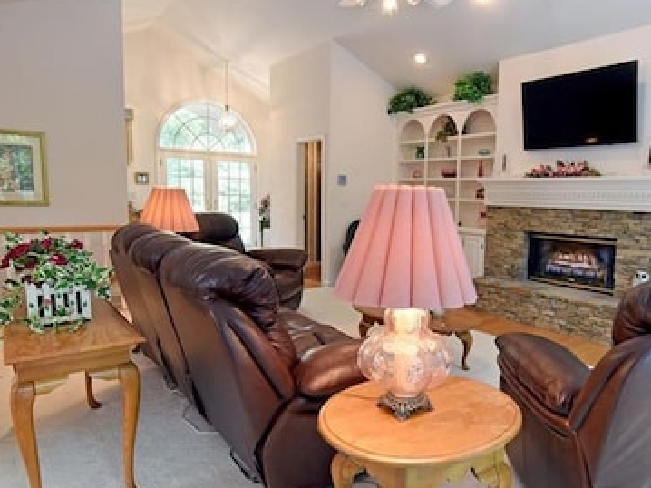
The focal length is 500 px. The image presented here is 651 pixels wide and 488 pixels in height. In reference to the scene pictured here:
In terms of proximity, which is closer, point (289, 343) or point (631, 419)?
point (631, 419)

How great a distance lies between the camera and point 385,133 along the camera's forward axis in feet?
22.6

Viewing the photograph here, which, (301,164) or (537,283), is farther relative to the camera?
(301,164)

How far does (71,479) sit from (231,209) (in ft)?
22.9

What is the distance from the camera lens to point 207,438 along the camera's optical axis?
2740 millimetres

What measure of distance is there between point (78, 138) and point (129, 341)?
4.06 meters

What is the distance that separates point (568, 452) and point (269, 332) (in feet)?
3.74

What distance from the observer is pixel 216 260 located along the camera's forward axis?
1.91 m

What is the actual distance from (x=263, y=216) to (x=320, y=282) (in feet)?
8.49

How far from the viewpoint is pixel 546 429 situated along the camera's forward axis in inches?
66.6

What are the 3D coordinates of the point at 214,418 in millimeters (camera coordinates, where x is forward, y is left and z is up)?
(2433, 484, -800)

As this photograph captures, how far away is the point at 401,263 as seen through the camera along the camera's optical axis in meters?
1.42

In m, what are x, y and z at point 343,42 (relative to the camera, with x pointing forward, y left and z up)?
(6.26, -0.26, 2.48)

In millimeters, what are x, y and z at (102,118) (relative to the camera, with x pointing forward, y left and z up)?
(5566, 2178, 1262)

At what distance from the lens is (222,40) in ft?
24.7

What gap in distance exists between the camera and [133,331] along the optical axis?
224 cm

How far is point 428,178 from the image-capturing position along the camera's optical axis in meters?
6.60

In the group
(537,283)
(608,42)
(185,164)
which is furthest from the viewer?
(185,164)

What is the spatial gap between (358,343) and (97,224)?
4.39 metres

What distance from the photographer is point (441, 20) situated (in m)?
5.08

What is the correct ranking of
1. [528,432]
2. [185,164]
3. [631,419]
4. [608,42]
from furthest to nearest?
[185,164] → [608,42] → [528,432] → [631,419]

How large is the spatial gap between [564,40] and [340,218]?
340 cm

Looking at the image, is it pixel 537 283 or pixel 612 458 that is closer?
pixel 612 458
